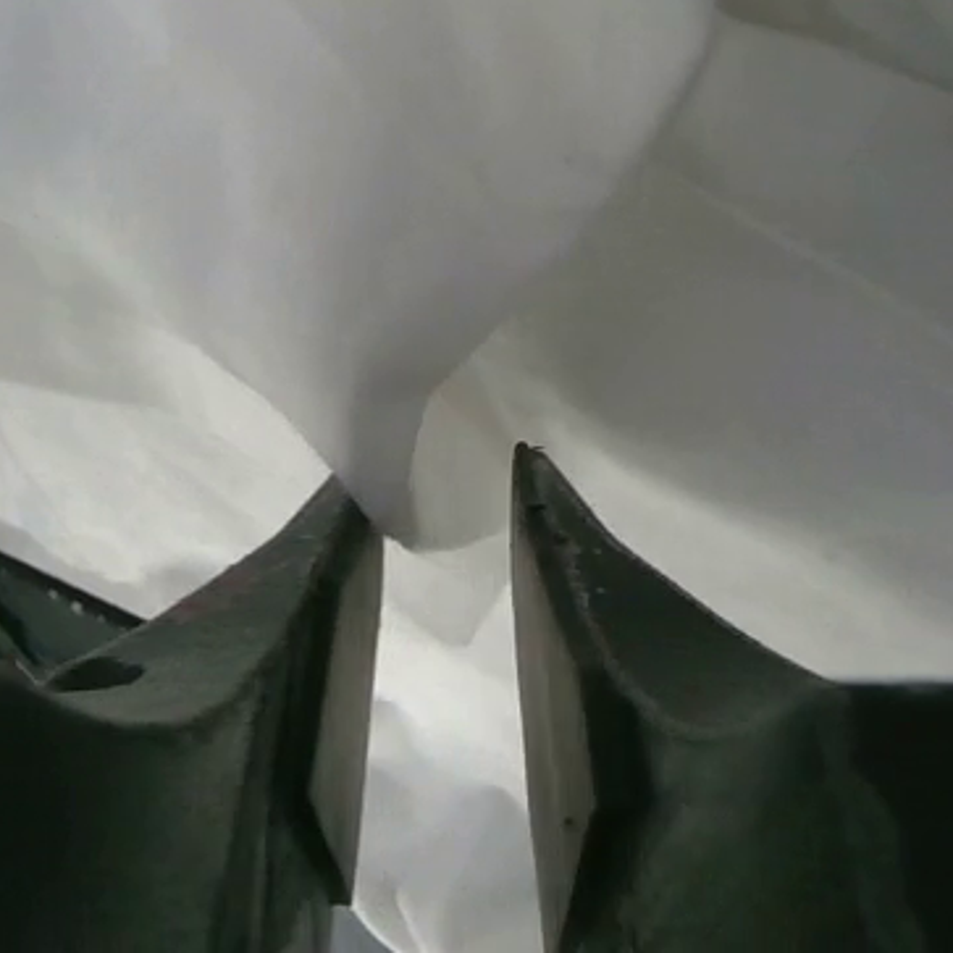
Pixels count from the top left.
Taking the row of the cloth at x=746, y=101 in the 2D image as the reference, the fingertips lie below it.
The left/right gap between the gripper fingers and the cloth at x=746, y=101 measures 1.2 in right.
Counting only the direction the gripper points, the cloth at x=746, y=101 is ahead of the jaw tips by 0.2 in.
